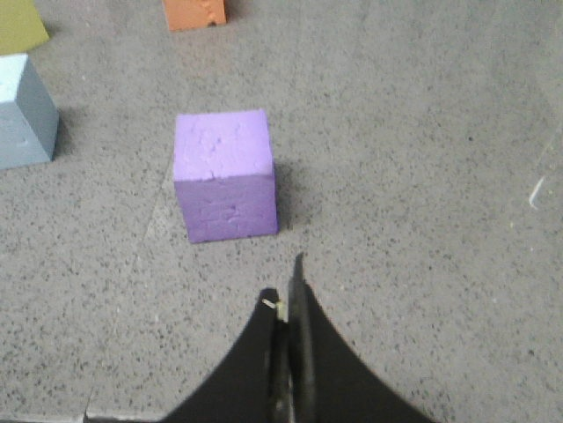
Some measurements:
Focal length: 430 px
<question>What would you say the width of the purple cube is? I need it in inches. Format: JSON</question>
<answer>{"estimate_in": 2.2}</answer>
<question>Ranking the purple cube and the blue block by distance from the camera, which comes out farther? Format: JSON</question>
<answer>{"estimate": "blue block"}</answer>
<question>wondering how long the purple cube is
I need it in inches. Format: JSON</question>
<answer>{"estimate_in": 3.2}</answer>
